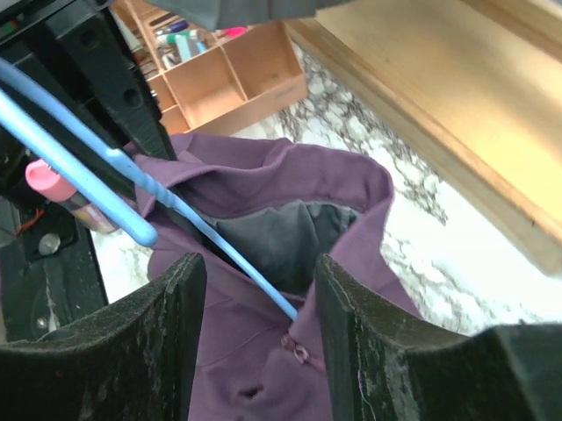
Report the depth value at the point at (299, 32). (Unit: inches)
21.5
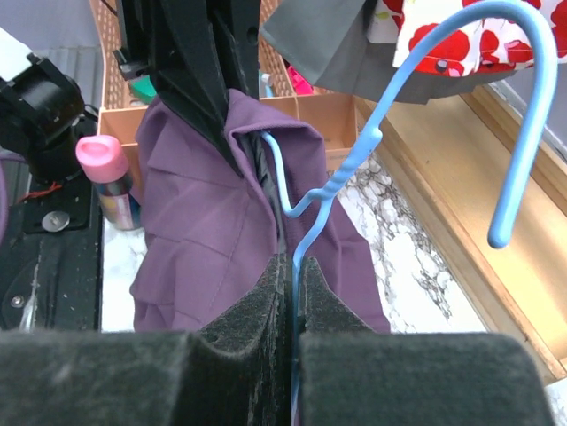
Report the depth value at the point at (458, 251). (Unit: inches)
17.7
